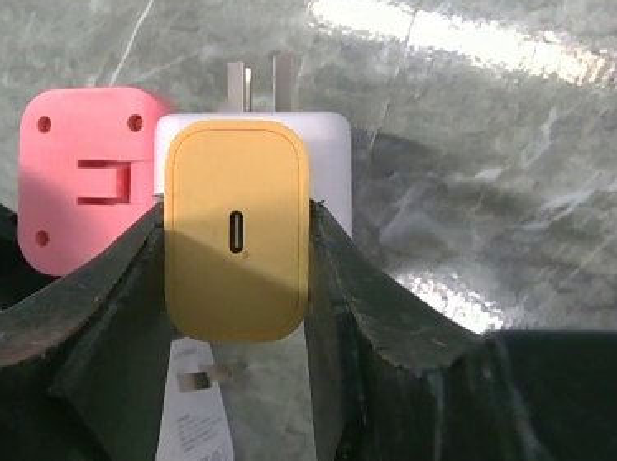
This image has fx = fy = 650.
**Question:** Drawing a vertical divider line midway between the yellow plug at (x=237, y=174) and the pink plug at (x=86, y=141), which side of it is the yellow plug at (x=237, y=174) on, right or left?
**Answer:** right

**Question:** If a tool sweeps the yellow plug at (x=237, y=174) rightward in the camera image, does the yellow plug at (x=237, y=174) get closer to the pink plug at (x=86, y=141)?
**Answer:** no

**Question:** Is it correct to say that the pink plug at (x=86, y=141) sits nearer to the camera than the yellow plug at (x=237, y=174)?
**Answer:** no

